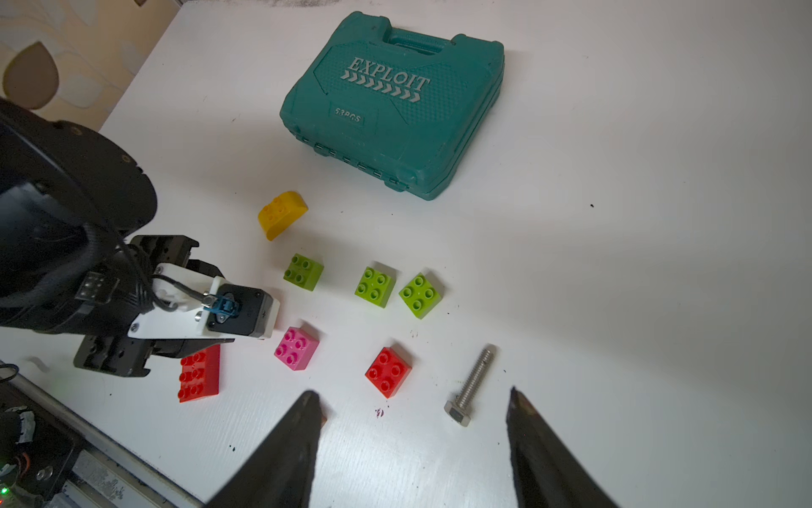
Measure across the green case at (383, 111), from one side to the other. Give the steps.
Actual size ≈ 19.4 cm
Endpoints: (357, 167), (421, 34)
Apparent size = sqrt((421 - 357)^2 + (167 - 34)^2) = 148 px
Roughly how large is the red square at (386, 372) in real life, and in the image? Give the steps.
Actual size ≈ 3.5 cm
Endpoints: (375, 386), (400, 358)
Apparent size = sqrt((400 - 375)^2 + (386 - 358)^2) = 38 px
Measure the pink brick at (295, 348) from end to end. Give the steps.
Actual size ≈ 3.8 cm
Endpoints: (281, 340), (310, 357)
Apparent size = sqrt((310 - 281)^2 + (357 - 340)^2) = 34 px
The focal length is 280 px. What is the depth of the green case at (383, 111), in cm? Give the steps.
Depth = focal length * actual size / apparent size = 280 * 19.4 / 148 = 36.7 cm
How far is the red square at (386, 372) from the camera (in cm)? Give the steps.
Depth = focal length * actual size / apparent size = 280 * 3.5 / 38 = 25.8 cm
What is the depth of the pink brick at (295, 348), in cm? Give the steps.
Depth = focal length * actual size / apparent size = 280 * 3.8 / 34 = 31.3 cm
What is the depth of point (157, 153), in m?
0.48
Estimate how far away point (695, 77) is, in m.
0.32
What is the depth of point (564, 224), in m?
0.30
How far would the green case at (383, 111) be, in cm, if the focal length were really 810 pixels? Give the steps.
Depth = focal length * actual size / apparent size = 810 * 19.4 / 148 = 106.2 cm
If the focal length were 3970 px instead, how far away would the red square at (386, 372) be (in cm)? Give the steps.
Depth = focal length * actual size / apparent size = 3970 * 3.5 / 38 = 365.7 cm
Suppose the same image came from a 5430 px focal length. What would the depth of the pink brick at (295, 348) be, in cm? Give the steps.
Depth = focal length * actual size / apparent size = 5430 * 3.8 / 34 = 606.9 cm
